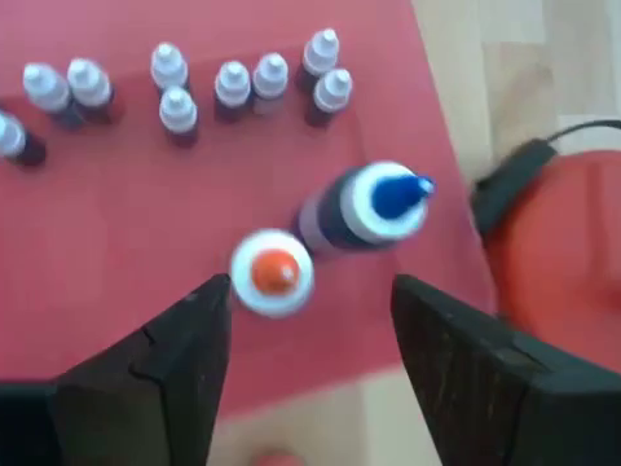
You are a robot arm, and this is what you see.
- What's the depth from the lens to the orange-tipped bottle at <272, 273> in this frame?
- 13.4 cm
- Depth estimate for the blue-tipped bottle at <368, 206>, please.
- 14.8 cm
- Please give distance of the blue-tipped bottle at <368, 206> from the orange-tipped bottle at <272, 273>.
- 4.1 cm
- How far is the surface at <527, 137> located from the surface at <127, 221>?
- 25.0 cm
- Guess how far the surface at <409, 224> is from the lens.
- 14.9 cm
